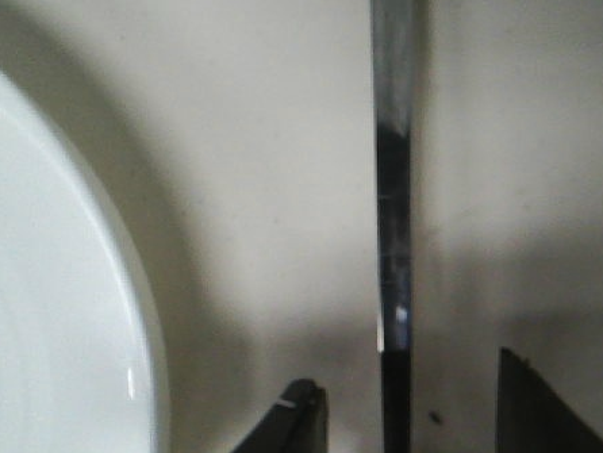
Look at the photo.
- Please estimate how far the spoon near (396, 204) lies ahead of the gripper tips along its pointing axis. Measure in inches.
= 1.1
